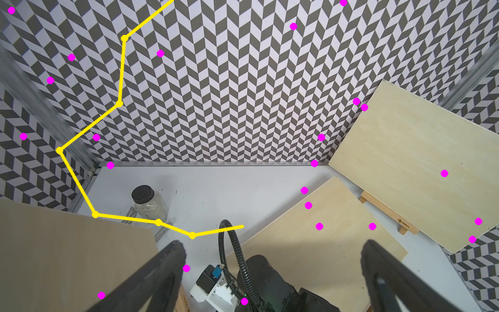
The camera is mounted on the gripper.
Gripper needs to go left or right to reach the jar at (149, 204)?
left
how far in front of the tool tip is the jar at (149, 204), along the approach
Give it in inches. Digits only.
11.3
